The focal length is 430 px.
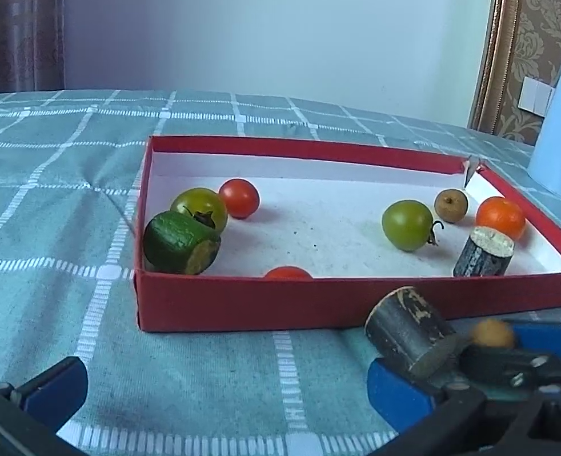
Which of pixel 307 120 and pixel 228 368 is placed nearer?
pixel 228 368

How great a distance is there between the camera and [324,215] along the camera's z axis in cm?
31.3

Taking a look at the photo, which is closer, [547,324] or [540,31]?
[547,324]

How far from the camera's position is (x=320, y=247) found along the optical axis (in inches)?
10.76

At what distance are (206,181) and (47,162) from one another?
148 mm

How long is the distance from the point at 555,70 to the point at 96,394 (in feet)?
4.062

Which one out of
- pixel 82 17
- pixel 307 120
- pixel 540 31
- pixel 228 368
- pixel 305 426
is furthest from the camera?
pixel 82 17

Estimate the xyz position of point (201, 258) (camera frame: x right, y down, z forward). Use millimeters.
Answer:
(-40, 15, 213)

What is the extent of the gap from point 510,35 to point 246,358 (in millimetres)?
1089

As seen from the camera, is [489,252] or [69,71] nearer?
[489,252]

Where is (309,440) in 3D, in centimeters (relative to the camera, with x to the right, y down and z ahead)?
(1.3, 8.1, 15.0)

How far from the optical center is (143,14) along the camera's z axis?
108.4 centimetres

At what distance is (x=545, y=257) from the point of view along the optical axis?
1.022 ft

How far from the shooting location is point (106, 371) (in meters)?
0.161

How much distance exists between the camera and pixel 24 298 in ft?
0.613

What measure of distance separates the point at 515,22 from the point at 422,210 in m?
0.944

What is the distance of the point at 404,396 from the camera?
0.365 ft

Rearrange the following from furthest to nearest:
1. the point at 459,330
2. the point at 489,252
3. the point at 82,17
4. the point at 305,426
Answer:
the point at 82,17, the point at 489,252, the point at 459,330, the point at 305,426

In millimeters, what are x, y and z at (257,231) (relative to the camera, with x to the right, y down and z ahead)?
(-15, 2, 278)

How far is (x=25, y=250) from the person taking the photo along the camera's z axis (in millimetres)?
221

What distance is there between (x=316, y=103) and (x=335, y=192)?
1.199 ft

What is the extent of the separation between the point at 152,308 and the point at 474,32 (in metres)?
1.176

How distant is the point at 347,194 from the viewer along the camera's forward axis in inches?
13.79
